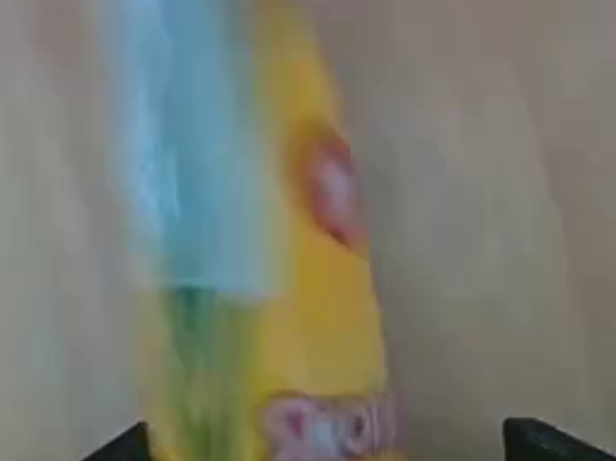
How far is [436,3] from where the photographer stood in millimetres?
126

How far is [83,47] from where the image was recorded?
12.7cm

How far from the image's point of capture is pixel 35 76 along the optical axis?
126mm

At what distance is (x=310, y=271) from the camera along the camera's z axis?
0.09 metres

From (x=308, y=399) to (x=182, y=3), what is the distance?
0.05 metres

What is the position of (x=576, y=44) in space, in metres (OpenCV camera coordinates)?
(0.040, -0.028, 0.124)

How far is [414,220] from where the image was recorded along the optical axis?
0.12 meters

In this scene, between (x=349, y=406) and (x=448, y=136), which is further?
(x=448, y=136)

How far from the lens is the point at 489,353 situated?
0.379 ft

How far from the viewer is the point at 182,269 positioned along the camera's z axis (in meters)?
0.09

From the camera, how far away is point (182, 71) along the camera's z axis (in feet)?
0.31

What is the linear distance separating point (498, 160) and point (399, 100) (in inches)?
0.69

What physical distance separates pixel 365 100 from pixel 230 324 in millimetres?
49

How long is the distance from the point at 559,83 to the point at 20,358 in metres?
0.09

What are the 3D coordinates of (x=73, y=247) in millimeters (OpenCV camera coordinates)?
(-37, 3, 120)

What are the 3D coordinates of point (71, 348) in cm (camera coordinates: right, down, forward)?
(-3.7, 1.8, 11.7)

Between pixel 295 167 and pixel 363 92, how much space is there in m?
0.03

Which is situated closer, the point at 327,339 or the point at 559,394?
the point at 327,339

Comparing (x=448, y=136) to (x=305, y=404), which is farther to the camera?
(x=448, y=136)

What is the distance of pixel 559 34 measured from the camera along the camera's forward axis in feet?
0.41

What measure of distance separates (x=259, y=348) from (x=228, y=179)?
2.0 cm
